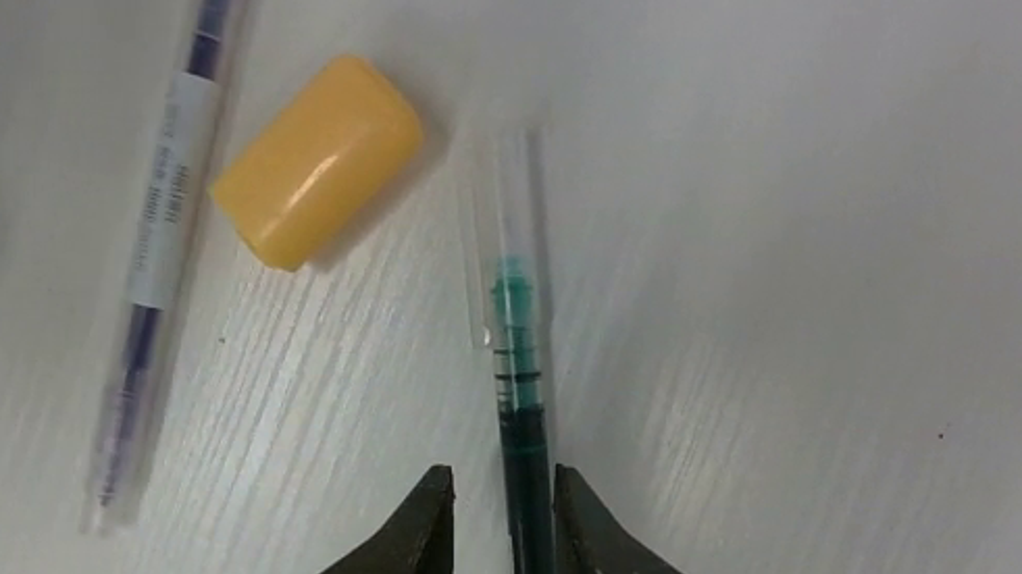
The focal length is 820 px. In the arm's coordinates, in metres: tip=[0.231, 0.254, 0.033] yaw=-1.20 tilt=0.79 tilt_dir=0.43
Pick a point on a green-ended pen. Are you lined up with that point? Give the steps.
Green-ended pen: at (519, 375)
Where the gripper would land if it went straight down: (506, 469)
Offset right in the image ~ 0.002 m
Offset up in the image ~ 0.020 m
Image right, in the arm's axes = (cos(yaw), sin(yaw)) = (cos(-1.20), sin(-1.20)) = (0.362, -0.932)
Image up, in the arm's axes = (-sin(yaw), cos(yaw)) = (0.932, 0.362)
Move = offset right * image right + offset up * image up = 0.002 * (0.362, -0.932) + 0.020 * (0.932, 0.362) = (0.019, 0.005) m
New position = tip + move = (0.231, 0.254) + (0.019, 0.005) = (0.250, 0.259) m
Distance to move = sqrt(0.019**2 + 0.005**2) = 0.01965 m
Lined up (within 0.02 m)? 0.01965 < 0.02, so yes
